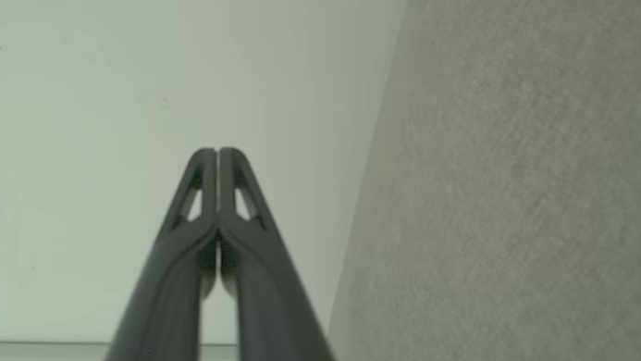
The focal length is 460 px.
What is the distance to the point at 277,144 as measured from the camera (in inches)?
27.09

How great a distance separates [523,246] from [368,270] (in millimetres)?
238

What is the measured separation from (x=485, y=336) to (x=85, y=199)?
644 mm

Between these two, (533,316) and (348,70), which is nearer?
(533,316)

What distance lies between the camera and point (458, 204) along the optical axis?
0.291 m

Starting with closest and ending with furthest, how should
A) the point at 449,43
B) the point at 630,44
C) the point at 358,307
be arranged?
the point at 630,44 → the point at 449,43 → the point at 358,307

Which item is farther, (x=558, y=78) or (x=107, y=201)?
(x=107, y=201)

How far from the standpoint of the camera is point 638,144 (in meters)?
0.178

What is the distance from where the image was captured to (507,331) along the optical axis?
252 mm

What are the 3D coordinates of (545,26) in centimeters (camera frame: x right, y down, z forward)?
(9.6, -6.7, 21.4)

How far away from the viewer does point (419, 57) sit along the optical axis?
1.118 feet

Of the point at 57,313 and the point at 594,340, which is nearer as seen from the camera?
the point at 594,340

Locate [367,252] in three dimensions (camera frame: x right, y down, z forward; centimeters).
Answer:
(4.2, 6.8, 46.4)

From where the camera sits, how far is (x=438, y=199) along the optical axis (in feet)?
1.037

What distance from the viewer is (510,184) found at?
0.244 m

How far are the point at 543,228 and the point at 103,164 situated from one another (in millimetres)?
619

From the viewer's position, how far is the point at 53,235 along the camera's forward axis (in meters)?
0.746

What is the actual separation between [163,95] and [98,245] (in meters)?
0.353

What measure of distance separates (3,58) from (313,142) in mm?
460

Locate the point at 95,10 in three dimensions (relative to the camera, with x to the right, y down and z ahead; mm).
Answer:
(-279, -214, 509)

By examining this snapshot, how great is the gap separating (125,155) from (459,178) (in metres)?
0.531

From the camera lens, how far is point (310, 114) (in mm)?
661

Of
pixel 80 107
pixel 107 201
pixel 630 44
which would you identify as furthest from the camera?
pixel 107 201
